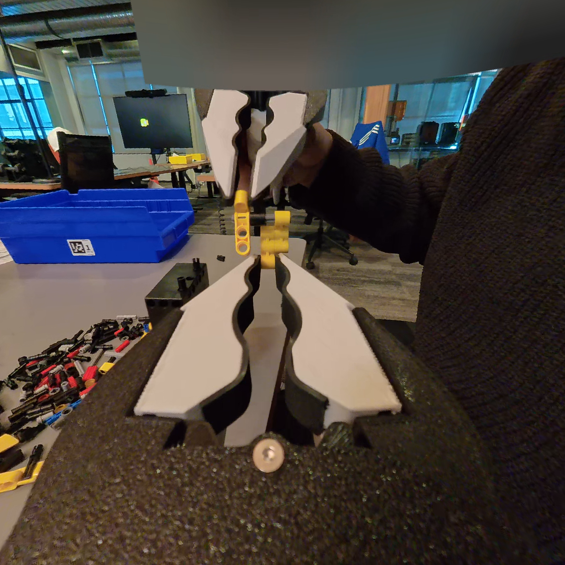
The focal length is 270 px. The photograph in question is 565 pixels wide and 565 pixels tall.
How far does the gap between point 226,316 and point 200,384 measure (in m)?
0.026

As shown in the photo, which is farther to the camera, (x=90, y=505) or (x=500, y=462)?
(x=500, y=462)

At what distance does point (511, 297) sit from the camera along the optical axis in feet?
0.547

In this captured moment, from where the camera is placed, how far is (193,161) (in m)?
4.170

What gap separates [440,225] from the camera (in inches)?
9.97

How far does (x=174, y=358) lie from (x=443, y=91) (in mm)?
6644

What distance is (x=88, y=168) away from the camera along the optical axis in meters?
1.829

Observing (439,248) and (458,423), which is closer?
(458,423)

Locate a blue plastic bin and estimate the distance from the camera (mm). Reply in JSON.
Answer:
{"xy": [88, 219], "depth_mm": 424}

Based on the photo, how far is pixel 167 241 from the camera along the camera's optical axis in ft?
1.549

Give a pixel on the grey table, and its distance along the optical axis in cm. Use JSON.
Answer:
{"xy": [53, 296], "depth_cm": 36.7}

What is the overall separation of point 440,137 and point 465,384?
6.254 meters

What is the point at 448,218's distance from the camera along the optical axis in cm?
24.0

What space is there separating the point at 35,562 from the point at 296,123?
7.67 inches

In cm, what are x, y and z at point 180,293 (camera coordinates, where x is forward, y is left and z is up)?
(16.5, 6.4, -0.7)

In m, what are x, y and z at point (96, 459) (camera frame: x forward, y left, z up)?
(0.053, 0.038, -0.036)

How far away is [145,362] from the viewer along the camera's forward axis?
7.3cm

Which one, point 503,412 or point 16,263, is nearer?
point 503,412

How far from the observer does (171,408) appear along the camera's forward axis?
0.063 meters
